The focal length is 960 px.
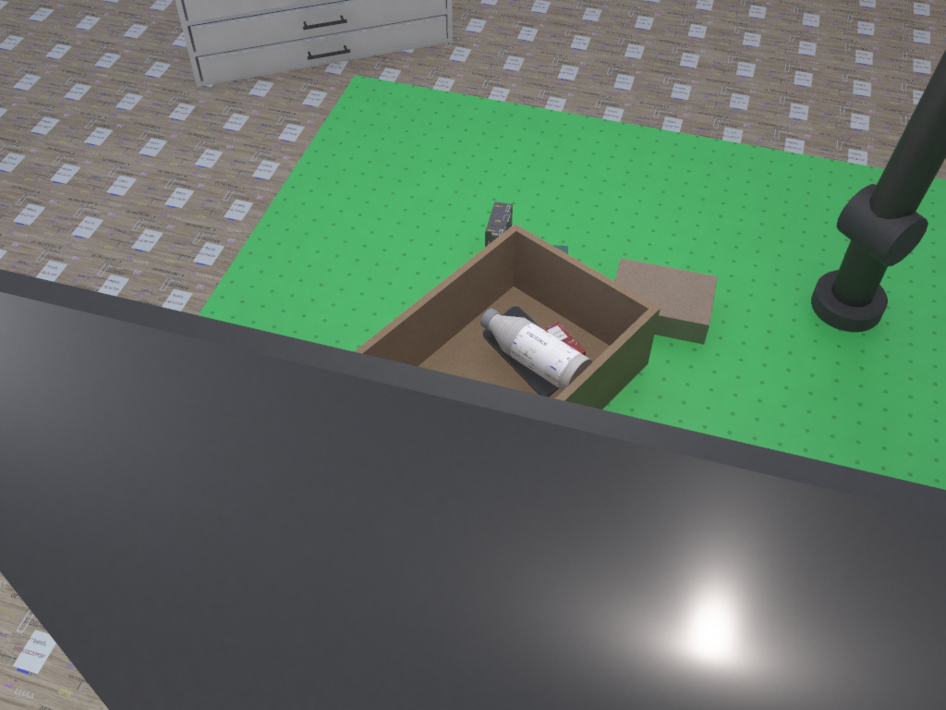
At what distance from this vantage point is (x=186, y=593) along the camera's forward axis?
40.69 inches

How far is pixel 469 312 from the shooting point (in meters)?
1.450

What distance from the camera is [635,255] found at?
61.73 inches

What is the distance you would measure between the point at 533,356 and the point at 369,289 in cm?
33.5

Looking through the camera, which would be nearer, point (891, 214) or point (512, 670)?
point (512, 670)

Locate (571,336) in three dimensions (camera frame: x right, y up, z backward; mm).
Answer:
(144, 26, -1412)

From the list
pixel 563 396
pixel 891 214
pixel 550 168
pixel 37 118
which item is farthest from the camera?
pixel 37 118

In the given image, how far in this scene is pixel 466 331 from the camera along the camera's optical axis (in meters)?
1.457

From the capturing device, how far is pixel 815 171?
1706mm

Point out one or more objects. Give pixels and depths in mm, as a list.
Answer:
- box (673, 297): 1447 mm

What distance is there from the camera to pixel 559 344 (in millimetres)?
1313

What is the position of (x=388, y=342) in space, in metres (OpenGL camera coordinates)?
(-0.115, 0.017, -1.312)

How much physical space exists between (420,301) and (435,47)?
79.37 inches

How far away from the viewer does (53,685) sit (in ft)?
5.817

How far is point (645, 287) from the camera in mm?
1459

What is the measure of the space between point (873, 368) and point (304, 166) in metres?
1.000

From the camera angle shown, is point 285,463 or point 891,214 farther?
point 891,214

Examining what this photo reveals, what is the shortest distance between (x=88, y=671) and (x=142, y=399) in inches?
31.87
